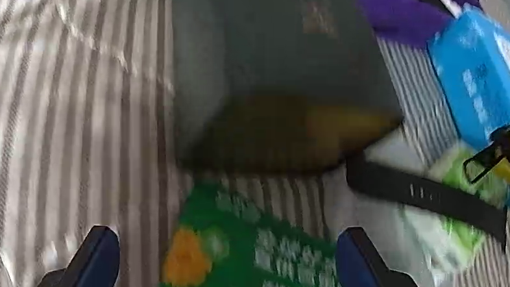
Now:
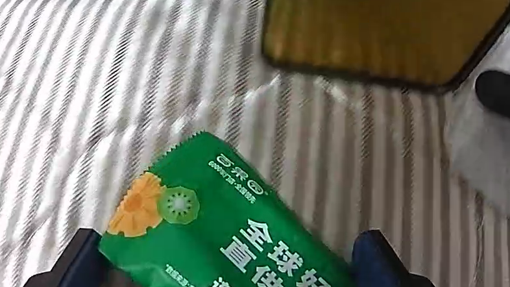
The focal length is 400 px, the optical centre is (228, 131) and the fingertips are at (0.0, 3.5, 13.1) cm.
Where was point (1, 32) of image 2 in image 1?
out of view
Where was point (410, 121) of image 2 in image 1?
[299, 204]
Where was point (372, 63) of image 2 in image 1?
[267, 159]
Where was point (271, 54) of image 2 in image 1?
[185, 158]
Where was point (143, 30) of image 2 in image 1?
[58, 131]
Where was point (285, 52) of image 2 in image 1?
[197, 156]
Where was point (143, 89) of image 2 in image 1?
[74, 200]
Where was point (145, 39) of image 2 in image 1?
[62, 142]
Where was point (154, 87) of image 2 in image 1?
[86, 196]
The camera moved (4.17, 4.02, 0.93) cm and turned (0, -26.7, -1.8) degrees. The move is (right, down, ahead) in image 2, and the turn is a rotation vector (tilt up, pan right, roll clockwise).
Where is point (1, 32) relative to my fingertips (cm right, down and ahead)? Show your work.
Match in image 1: out of view, so can't triangulate
Depth by eye ≈ 15.9 cm
Right of the camera ≈ -10.5 cm
Down from the camera ≈ -4.5 cm
From the fingertips = (right, down, depth) - fingertips = (-10.5, -4.5, 15.9) - (0.0, 3.5, 13.1) = (-10.5, -8.0, 2.8) cm
Is that point where the fingertips would close? no
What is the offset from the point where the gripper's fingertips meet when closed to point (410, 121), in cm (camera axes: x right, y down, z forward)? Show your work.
Match in image 1: (299, 204)
Lens distortion: too large to triangulate
Depth by eye ≈ 13.9 cm
Right of the camera ≈ 6.8 cm
Down from the camera ≈ -0.4 cm
From the fingertips = (right, down, depth) - fingertips = (6.8, -0.4, 13.9) - (0.0, 3.5, 13.1) = (6.8, -3.9, 0.8) cm
Is that point where the fingertips would close? no
